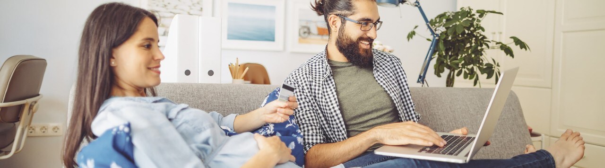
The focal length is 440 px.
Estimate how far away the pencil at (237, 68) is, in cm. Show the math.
Edge pixels: (237, 57), (236, 79)
True size parallel to the image plane: about 12.2 cm
Size in pixels = sqrt((237 - 236)^2 + (79 - 57)^2) = 22 px
Depth = focal length * true size / size in pixels = 440 * 12.2 / 22 = 244.0 cm
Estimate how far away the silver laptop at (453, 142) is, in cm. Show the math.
Edge pixels: (376, 153), (518, 67)
True size parallel to the image plane: about 45.9 cm
Size in pixels = sqrt((518 - 376)^2 + (153 - 67)^2) = 166 px
Depth = focal length * true size / size in pixels = 440 * 45.9 / 166 = 121.7 cm
